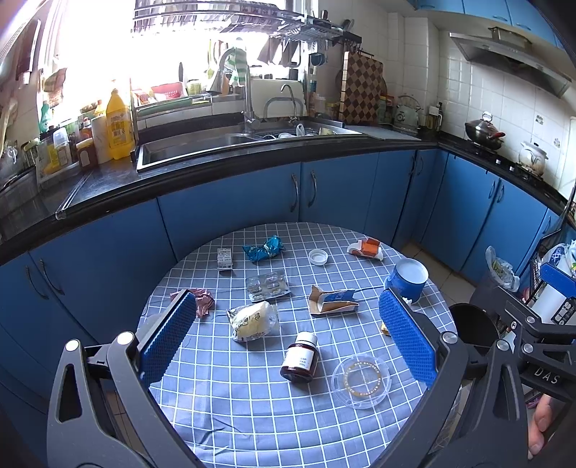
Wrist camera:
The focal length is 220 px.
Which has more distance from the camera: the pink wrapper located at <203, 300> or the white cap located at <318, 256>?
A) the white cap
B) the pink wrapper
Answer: A
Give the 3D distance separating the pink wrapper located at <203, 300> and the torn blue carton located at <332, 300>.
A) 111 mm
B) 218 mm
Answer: B
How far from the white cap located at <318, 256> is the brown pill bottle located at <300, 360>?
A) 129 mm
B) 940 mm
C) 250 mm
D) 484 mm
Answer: C
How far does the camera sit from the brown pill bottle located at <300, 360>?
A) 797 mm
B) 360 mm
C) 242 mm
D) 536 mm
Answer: C
